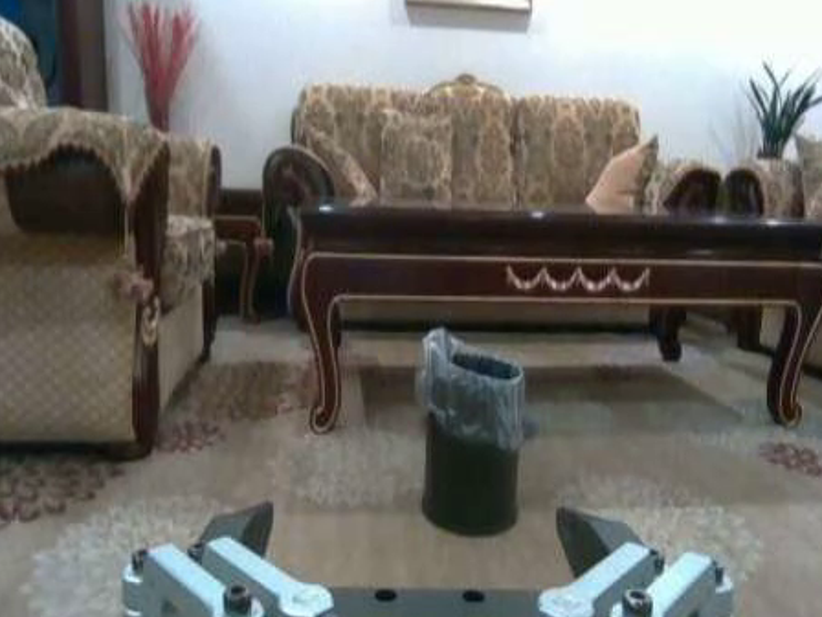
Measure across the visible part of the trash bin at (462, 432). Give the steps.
Actual size: about 20.1 cm
Endpoints: (428, 432), (522, 432)
Apparent size = 522 - 428 = 94 px
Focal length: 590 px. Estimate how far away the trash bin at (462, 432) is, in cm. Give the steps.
Depth = focal length * actual size / apparent size = 590 * 20.1 / 94 = 126.2 cm
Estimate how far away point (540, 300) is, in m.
1.636
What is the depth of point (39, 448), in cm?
158.7
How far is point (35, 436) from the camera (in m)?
1.497
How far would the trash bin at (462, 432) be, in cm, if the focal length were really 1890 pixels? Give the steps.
Depth = focal length * actual size / apparent size = 1890 * 20.1 / 94 = 404.1 cm
